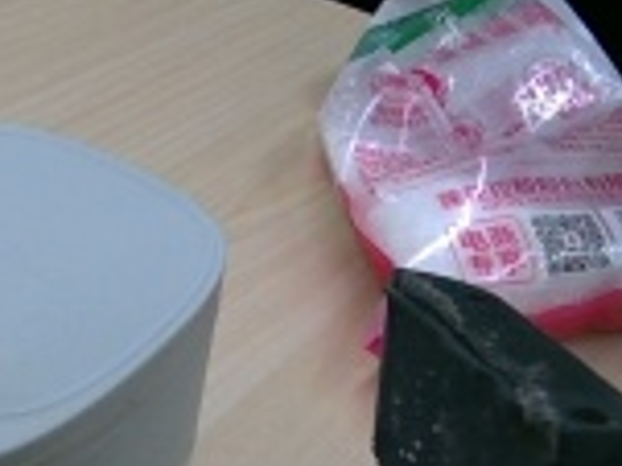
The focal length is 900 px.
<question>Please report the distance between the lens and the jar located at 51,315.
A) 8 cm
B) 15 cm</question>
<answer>B) 15 cm</answer>
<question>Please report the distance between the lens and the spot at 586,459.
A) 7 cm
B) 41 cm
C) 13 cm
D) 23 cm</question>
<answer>A) 7 cm</answer>
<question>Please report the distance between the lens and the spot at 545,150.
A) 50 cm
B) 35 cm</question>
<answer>B) 35 cm</answer>
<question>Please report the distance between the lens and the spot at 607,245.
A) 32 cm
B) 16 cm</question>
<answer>A) 32 cm</answer>
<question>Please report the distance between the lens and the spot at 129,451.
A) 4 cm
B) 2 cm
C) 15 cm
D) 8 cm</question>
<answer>C) 15 cm</answer>
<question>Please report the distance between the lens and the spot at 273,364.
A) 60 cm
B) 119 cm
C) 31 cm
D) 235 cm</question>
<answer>C) 31 cm</answer>
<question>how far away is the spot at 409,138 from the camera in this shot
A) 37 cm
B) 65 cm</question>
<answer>A) 37 cm</answer>
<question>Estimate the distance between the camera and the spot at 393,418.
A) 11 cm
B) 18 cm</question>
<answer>A) 11 cm</answer>
